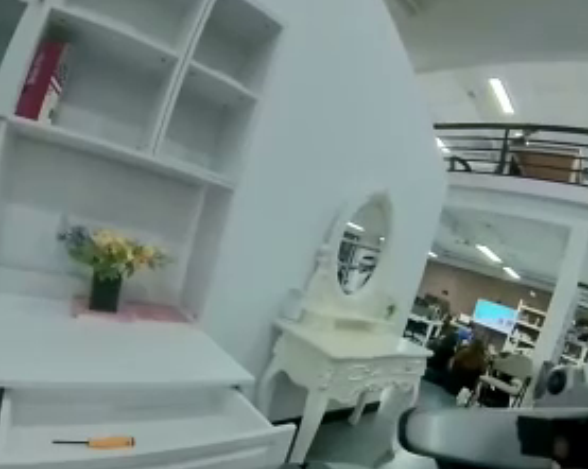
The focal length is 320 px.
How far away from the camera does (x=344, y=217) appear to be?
1.771m

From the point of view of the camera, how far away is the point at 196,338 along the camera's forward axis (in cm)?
97.7

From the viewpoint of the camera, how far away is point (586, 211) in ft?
10.120

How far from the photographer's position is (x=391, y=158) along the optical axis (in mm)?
2028

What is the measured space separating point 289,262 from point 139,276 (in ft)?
2.394

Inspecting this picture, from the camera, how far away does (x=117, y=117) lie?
1054 mm

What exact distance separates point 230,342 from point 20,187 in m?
1.063

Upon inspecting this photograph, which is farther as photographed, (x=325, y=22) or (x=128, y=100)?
(x=325, y=22)

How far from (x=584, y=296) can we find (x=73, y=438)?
637.8cm

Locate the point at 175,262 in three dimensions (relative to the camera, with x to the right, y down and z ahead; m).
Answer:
(-0.476, 0.099, 1.249)

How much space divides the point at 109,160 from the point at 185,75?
0.384m

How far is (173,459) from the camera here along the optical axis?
45.4 cm

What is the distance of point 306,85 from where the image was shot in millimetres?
1530

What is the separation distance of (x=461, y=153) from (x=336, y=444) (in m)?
4.697

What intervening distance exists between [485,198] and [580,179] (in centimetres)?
135.1

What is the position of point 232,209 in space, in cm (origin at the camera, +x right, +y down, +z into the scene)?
(-21.0, -9.0, 111.0)

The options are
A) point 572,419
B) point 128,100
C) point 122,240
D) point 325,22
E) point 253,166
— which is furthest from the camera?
point 325,22

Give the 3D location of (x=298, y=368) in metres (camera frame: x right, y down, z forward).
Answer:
(0.018, 0.620, 1.400)

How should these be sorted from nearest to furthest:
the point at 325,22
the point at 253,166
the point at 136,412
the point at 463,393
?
1. the point at 136,412
2. the point at 253,166
3. the point at 325,22
4. the point at 463,393

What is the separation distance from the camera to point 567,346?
121.87 inches

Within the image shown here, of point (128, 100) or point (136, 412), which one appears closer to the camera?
point (136, 412)

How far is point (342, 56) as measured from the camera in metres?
1.655
